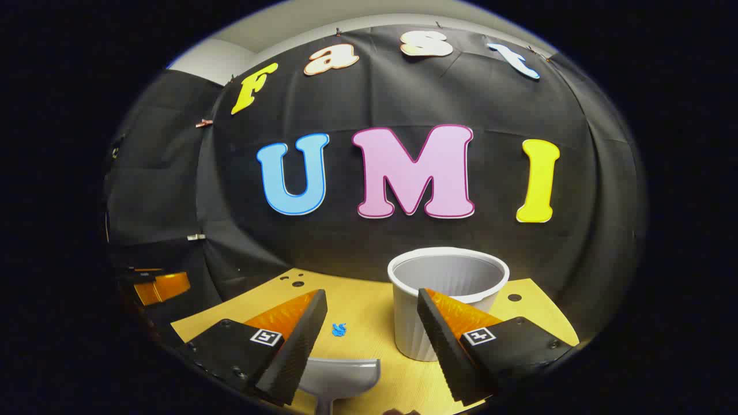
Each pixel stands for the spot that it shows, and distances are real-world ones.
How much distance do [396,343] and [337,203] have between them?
1.551 feet

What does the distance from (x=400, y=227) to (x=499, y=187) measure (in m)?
0.313

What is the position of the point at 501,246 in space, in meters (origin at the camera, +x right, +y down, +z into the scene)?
(0.388, 0.115, 0.436)

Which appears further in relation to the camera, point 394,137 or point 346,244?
point 346,244

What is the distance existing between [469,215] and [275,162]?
67.3 centimetres

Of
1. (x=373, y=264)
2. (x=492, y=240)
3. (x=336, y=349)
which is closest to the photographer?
(x=336, y=349)

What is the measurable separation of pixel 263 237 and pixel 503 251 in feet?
3.071

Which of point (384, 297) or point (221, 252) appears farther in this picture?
point (221, 252)

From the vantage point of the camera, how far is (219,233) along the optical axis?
2.317ft

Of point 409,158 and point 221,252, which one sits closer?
point 409,158

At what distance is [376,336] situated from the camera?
350mm

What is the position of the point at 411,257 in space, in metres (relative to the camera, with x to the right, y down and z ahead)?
(0.083, 0.103, 0.354)

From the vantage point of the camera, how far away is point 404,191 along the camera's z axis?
19.49 inches

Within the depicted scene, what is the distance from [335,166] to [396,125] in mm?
229

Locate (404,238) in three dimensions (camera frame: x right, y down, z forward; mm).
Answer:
(101, 90, 536)

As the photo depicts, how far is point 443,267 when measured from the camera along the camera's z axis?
0.358 meters

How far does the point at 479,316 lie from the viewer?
0.274ft

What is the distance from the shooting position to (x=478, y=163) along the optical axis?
41.3cm

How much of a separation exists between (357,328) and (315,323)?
1.255 feet

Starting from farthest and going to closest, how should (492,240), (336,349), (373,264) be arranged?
(373,264)
(492,240)
(336,349)

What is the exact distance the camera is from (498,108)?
0.349 meters

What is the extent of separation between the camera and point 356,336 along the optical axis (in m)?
0.357

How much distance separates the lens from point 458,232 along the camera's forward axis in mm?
474
